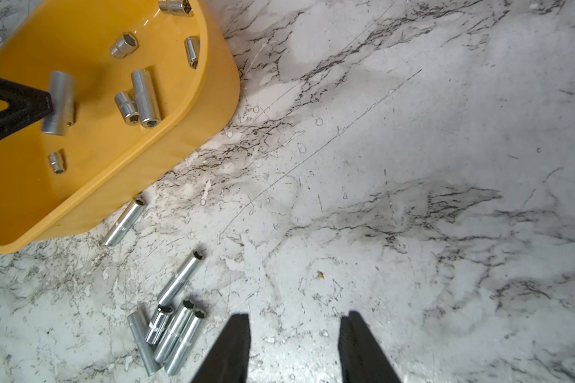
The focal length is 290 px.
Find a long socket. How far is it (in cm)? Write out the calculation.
Pixel: (179, 279)
Edge pixels: (160, 305), (199, 251)
Size in the image = sqrt((199 - 160)^2 + (305 - 251)^2) = 67 px
True size ≈ 5.0 cm
Distance from the camera = focal length * true size / size in the image = 290 * 5.0 / 67 = 21.6 cm
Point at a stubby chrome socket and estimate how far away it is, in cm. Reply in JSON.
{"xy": [57, 122], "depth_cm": 28.0}
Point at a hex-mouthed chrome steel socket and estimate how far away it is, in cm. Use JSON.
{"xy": [126, 106], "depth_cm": 25.9}
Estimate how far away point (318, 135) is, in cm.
21.5
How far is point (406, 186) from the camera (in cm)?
19.1
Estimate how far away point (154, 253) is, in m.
0.25
